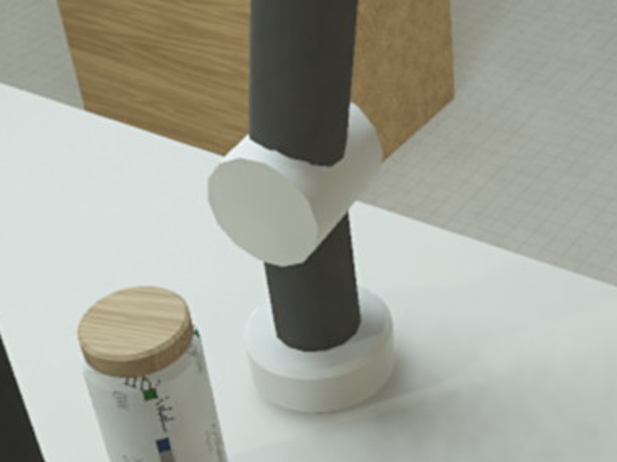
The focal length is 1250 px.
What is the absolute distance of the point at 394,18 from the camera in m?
2.27

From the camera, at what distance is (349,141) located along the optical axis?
26.91 inches

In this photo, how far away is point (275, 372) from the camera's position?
0.74m

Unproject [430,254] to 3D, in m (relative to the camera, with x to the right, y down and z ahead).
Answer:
(0.084, 0.016, 0.860)

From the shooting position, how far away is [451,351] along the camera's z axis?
0.78 meters

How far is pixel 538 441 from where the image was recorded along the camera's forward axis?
0.71m

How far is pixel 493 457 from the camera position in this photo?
704 mm

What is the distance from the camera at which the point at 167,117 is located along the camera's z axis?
2.27 meters

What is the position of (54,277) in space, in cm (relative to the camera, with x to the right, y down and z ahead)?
(-17.9, 3.2, 88.8)

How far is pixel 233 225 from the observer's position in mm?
690

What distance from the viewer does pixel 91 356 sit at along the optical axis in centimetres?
60.3
